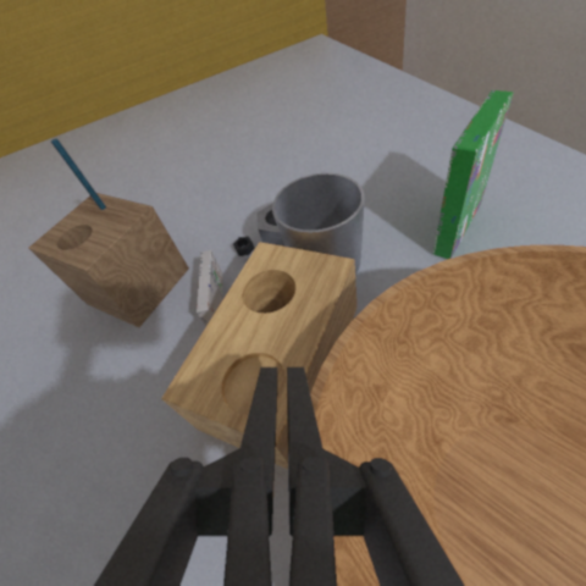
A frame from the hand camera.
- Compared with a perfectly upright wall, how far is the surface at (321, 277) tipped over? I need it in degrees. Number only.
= 90
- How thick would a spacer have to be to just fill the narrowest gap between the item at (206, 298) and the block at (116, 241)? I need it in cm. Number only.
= 3
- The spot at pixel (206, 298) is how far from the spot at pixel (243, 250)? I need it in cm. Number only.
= 7
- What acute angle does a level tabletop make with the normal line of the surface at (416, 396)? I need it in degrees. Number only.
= 39
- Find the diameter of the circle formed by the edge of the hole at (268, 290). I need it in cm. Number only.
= 3
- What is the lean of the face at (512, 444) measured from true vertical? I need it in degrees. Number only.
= 90
